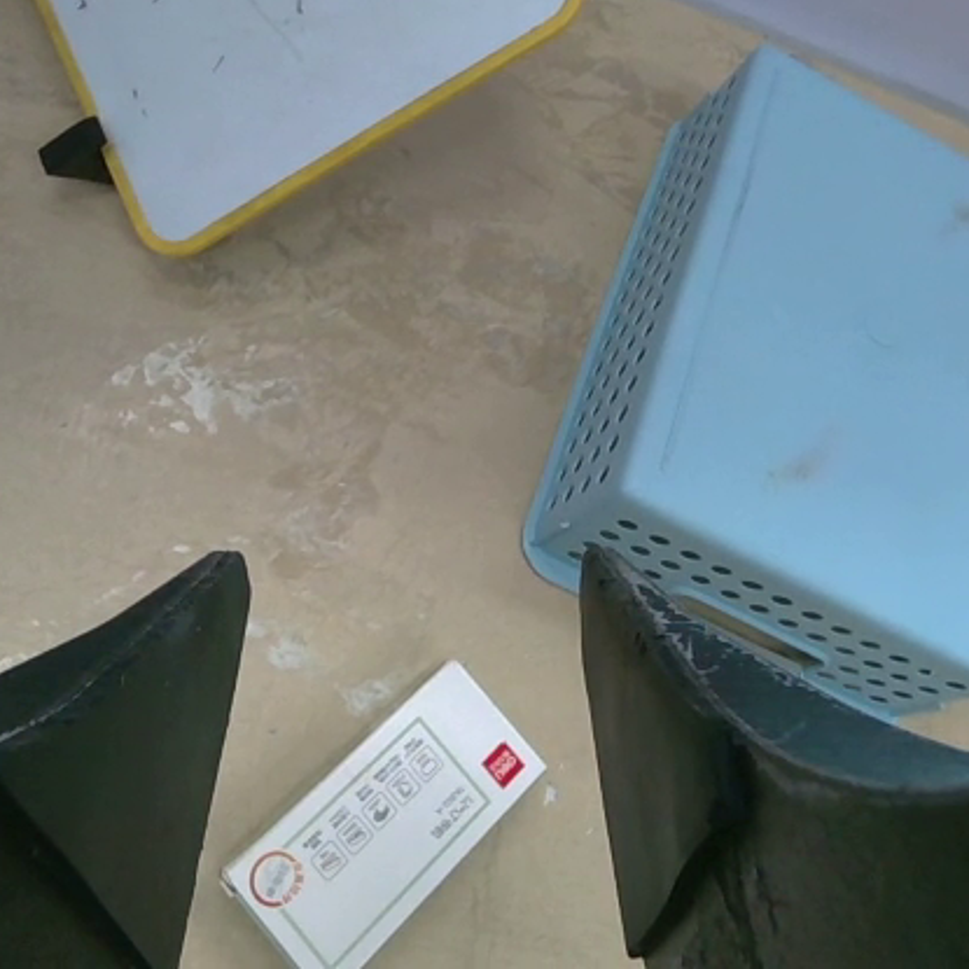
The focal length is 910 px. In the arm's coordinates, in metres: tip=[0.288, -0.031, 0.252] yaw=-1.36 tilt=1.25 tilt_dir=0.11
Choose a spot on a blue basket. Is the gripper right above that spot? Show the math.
Blue basket: at (806, 426)
Going straight down, the gripper lands at: (269, 707)
Offset right in the picture ≈ 0.203 m
Offset up in the picture ≈ 0.108 m
Picture right, in the arm's axes = (cos(yaw), sin(yaw)) = (cos(-1.36), sin(-1.36)) = (0.209, -0.978)
Picture up, in the arm's axes = (-sin(yaw), cos(yaw)) = (0.978, 0.209)
Move = offset right * picture right + offset up * picture up = 0.203 * (0.209, -0.978) + 0.108 * (0.978, 0.209) = (0.148, -0.176) m
New position = tip + move = (0.288, -0.031) + (0.148, -0.176) = (0.436, -0.207) m
Distance to move = sqrt(0.148^2 + (-0.176)^2) = 0.230 m
Lined up (within 0.02 m)? 0.230 >= 0.02, so no
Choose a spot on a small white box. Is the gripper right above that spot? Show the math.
Small white box: at (360, 853)
Going straight down, the gripper lands at: (269, 707)
Offset right in the picture ≈ 0.032 m
Offset up in the picture ≈ -0.052 m
Picture right, in the arm's axes = (cos(yaw), sin(yaw)) = (cos(-1.36), sin(-1.36)) = (0.209, -0.978)
Picture up, in the arm's axes = (-sin(yaw), cos(yaw)) = (0.978, 0.209)
Move = offset right * picture right + offset up * picture up = 0.032 * (0.209, -0.978) + (-0.052) * (0.978, 0.209) = (-0.044, -0.042) m
New position = tip + move = (0.288, -0.031) + (-0.044, -0.042) = (0.244, -0.073) m
Distance to move = sqrt((-0.044)^2 + (-0.042)^2) = 0.061 m
Lined up (within 0.02 m)? 0.061 >= 0.02, so no
